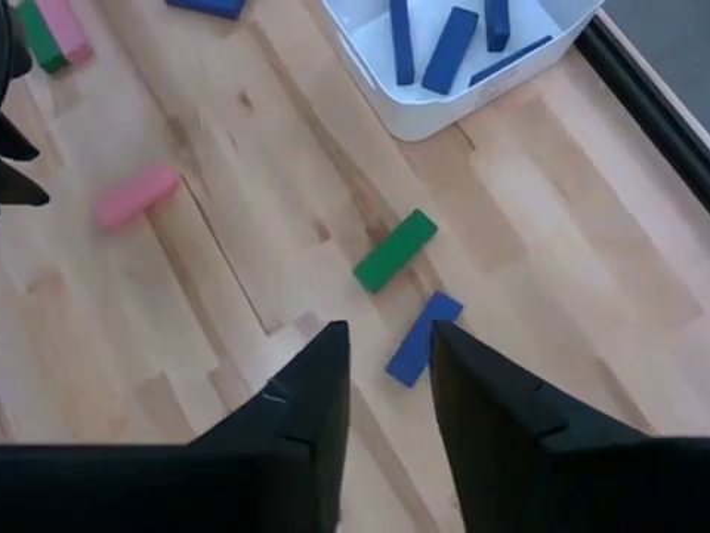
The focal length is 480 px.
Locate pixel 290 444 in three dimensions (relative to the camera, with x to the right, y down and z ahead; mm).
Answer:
(-8, 21, 57)

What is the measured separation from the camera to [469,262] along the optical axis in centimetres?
39.2

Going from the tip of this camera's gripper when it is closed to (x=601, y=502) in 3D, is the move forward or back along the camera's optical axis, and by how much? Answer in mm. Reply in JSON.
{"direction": "back", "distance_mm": 62}

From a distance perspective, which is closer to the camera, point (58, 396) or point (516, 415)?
point (516, 415)

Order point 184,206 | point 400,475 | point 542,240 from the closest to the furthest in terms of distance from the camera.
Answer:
point 400,475 < point 542,240 < point 184,206

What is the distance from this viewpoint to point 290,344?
38.9 cm

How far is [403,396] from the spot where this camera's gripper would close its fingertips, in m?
0.280

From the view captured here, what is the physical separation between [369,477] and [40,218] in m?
0.361

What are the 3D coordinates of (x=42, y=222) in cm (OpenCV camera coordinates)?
(-28.0, -3.9, 42.6)

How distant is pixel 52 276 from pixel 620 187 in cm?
48.9

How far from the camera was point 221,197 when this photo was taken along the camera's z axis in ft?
1.374

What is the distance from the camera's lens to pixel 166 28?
0.456m

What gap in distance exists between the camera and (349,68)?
427 millimetres

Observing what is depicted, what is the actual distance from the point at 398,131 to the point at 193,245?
0.652 ft

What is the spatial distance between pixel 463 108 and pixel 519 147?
60 mm

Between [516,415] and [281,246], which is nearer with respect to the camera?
[516,415]

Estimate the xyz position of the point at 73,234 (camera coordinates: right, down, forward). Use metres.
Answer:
(-0.249, -0.028, 0.422)

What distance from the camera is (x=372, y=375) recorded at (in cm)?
38.0

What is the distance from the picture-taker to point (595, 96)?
41.1cm

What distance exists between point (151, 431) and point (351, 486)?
6.49 inches

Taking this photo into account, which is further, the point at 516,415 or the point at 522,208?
the point at 522,208

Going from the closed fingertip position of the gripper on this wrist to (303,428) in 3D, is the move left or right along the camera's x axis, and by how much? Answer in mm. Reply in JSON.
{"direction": "left", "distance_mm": 17}

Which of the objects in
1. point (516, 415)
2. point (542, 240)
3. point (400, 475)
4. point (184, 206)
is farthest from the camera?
point (184, 206)

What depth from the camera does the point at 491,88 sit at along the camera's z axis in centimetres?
38.3

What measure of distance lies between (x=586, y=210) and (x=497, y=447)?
14.60 inches

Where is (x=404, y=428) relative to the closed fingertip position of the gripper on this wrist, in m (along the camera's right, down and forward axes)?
(0.028, 0.107, 0.261)

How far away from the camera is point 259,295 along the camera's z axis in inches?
15.72
